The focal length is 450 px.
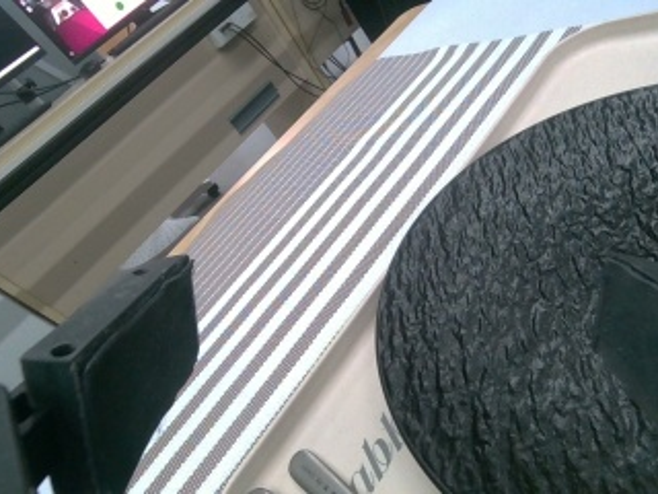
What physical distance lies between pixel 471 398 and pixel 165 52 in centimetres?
110.5

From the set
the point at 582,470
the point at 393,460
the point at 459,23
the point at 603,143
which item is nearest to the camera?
the point at 582,470

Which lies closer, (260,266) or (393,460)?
(393,460)

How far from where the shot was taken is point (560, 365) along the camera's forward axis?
0.152 metres

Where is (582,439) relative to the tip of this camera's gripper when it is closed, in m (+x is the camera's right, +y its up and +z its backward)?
(0.064, -0.052, -0.020)

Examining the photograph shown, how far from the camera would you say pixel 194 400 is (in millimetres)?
271

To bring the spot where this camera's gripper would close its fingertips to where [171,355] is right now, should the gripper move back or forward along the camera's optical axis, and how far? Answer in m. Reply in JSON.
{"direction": "back", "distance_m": 0.027}

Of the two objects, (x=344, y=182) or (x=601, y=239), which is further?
(x=344, y=182)

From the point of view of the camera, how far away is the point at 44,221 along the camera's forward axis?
122.4 centimetres

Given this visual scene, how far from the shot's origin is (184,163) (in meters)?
1.433

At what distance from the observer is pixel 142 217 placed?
138.8 cm

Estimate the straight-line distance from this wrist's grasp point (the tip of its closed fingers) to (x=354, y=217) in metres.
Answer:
0.200

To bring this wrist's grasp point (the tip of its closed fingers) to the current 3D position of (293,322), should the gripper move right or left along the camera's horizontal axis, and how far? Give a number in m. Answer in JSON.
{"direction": "left", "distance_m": 0.035}

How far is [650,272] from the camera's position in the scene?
7.9cm

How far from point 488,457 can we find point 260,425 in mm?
127

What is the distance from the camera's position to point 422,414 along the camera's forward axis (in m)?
0.158

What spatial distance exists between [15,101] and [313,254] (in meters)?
1.809

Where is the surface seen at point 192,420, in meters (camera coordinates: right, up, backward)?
(-0.079, -0.100, -0.260)

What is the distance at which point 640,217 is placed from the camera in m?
0.175

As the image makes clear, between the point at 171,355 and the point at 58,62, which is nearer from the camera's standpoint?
the point at 171,355

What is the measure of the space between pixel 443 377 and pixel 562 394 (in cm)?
4.1

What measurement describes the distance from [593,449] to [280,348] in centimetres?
16.9

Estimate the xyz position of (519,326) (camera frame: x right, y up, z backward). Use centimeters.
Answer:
(7.4, -3.1, -17.1)

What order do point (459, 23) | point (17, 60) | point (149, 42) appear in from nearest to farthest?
point (459, 23) < point (149, 42) < point (17, 60)

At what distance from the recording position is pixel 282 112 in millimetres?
1601

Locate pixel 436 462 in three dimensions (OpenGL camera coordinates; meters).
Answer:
(0.036, -0.071, -0.145)

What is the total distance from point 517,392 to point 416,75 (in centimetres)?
34.1
